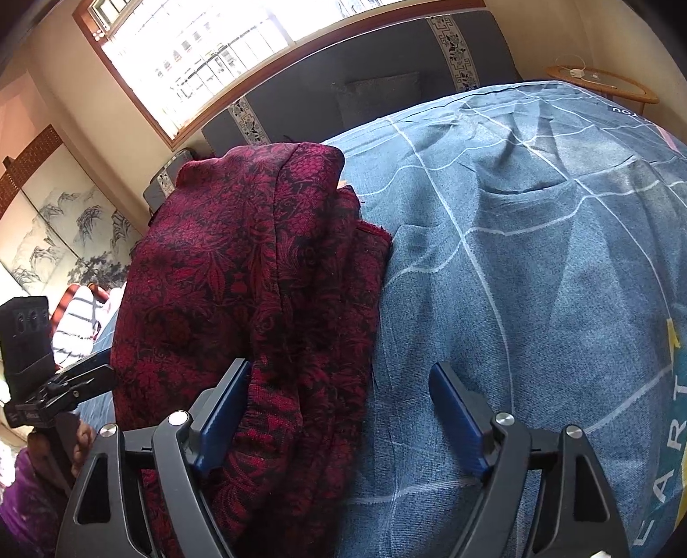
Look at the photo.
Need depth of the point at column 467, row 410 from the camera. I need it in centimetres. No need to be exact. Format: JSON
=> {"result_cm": 8}
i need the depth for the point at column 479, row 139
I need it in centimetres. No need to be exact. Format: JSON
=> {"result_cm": 25}
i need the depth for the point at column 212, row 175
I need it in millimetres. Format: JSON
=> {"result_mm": 197}
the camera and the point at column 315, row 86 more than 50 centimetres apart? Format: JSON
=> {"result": true}
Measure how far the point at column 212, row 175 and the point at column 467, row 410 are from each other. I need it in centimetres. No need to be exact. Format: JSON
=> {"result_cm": 23}
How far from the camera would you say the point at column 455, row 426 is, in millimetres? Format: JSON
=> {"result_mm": 80}
